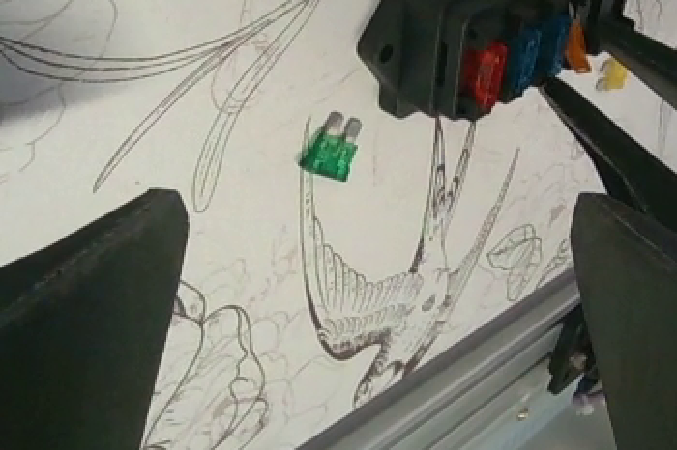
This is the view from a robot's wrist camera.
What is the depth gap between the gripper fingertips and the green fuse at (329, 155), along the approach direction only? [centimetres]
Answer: Estimated 5.3cm.
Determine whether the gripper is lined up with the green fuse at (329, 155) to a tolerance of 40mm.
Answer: no
